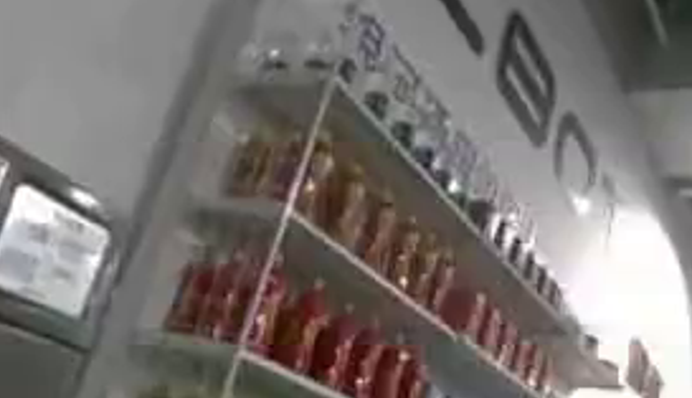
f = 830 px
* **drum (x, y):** no drum in view
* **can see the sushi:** no
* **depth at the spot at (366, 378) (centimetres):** 197
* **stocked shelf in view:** yes
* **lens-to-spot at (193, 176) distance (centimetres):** 174
